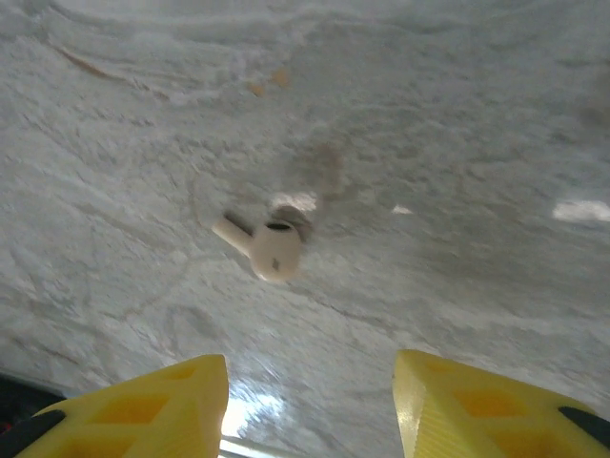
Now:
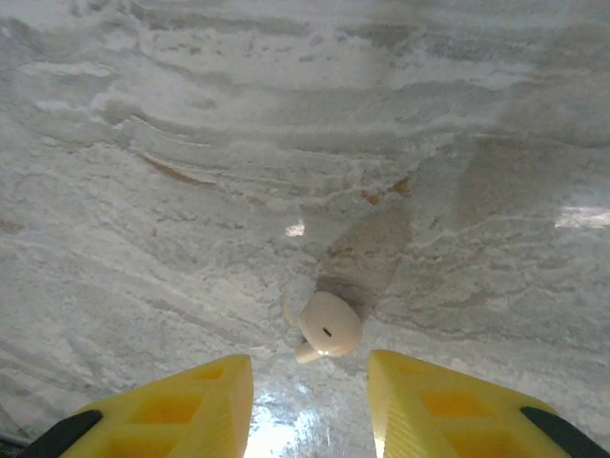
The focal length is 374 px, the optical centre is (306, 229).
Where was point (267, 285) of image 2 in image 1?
[177, 184]
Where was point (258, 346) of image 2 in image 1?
[174, 250]
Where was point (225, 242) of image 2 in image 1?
[138, 141]
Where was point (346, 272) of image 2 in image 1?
[240, 167]
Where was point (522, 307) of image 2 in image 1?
[387, 199]
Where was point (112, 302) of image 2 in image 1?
[47, 209]
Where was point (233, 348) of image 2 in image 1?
[153, 254]
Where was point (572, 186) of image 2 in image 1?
[415, 73]
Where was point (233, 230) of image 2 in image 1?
[145, 127]
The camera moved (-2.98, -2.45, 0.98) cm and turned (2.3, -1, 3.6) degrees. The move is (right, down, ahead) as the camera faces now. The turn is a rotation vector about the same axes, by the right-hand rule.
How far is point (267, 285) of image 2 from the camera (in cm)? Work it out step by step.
Same point in image 1: (177, 184)
Lens distortion: small
With the camera's turn undone = (177, 184) rotated by (-2.3, 1, -3.6) degrees = (183, 207)
Parallax in x = 183 − 267 = -84 px
Pixels from centre = 183 − 306 = -123 px
Depth = (focal length × move right − pixels from centre × move ahead) ÷ parallax = (374 × (-2.98) − (-123) × 0.98) ÷ (-84) = (-1114.52 − (-120.54)) ÷ (-84) = -993.98 ÷ (-84) = 11.8 cm
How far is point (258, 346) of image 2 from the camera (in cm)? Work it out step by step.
Same point in image 1: (174, 250)
Lens distortion: small
With the camera's turn undone = (174, 250) rotated by (-2.3, 1, -3.6) degrees = (183, 273)
Parallax in x = 183 − 258 = -75 px
Pixels from centre = 183 − 306 = -123 px
Depth = (focal length × move right − pixels from centre × move ahead) ÷ parallax = (374 × (-2.98) − (-123) × 0.98) ÷ (-75) = (-1114.52 − (-120.54)) ÷ (-75) = -993.98 ÷ (-75) = 13.3 cm
